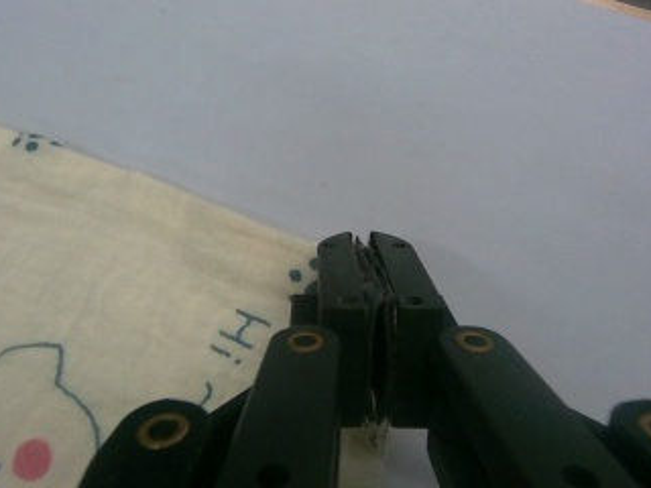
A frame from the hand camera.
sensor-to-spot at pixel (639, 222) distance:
13 centimetres
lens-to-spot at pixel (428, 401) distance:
8 centimetres
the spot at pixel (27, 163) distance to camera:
13 centimetres
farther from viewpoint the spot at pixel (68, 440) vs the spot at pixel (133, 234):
the spot at pixel (133, 234)
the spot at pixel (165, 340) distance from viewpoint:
11 centimetres
